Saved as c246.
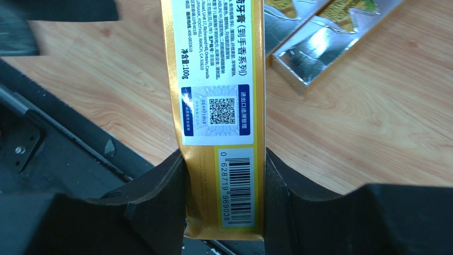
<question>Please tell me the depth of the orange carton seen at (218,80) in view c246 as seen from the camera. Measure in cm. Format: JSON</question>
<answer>{"value_cm": 10.5}</answer>
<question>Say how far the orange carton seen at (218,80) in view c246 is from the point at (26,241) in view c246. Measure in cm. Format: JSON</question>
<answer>{"value_cm": 8.7}</answer>
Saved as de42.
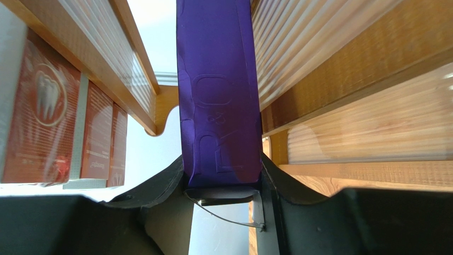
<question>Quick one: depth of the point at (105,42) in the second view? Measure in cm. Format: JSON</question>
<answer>{"value_cm": 19.4}</answer>
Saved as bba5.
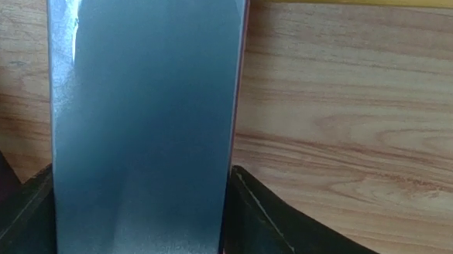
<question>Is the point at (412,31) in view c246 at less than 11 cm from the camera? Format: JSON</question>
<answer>{"value": false}</answer>
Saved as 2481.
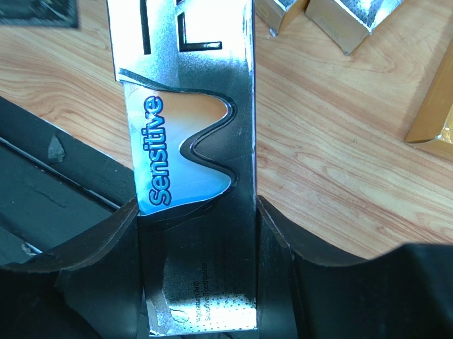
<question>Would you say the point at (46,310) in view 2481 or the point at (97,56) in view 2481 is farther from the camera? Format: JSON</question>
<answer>{"value": "point at (97,56) in view 2481"}</answer>
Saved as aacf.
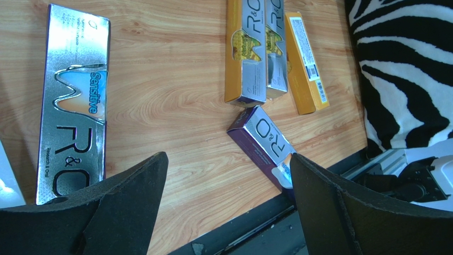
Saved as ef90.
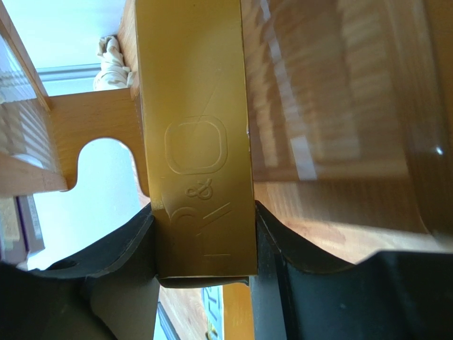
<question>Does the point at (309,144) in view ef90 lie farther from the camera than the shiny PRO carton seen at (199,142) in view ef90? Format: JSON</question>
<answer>{"value": true}</answer>
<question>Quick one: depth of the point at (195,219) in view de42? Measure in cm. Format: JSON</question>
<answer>{"value_cm": 86.4}</answer>
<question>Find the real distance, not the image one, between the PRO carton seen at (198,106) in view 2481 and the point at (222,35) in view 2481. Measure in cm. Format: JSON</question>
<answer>{"value_cm": 2.6}</answer>
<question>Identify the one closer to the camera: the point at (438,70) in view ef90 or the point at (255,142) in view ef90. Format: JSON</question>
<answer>{"value": "point at (438,70) in view ef90"}</answer>
